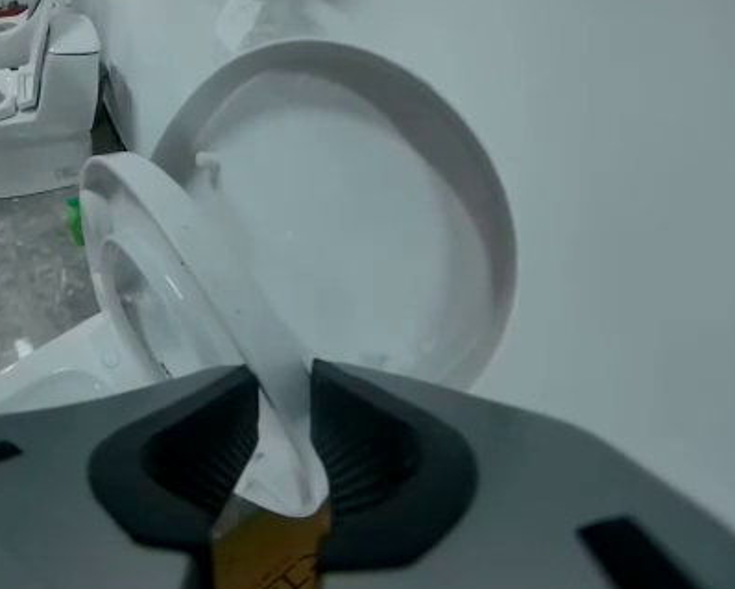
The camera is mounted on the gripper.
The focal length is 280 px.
The upright lid @ <388, 202> is at a depth of 18.2cm.
In the comparison between point <87, 394> and point <471, 89>, the closer to the camera is point <471, 89>.
The z-distance from the camera to point <120, 150> is 83.8cm.
Between point <168, 19> and point <416, 309>, the one that comes first in depth is point <416, 309>.
The straight-line distance between the upright lid @ <388, 202> and point <416, 309> is 7.8cm.
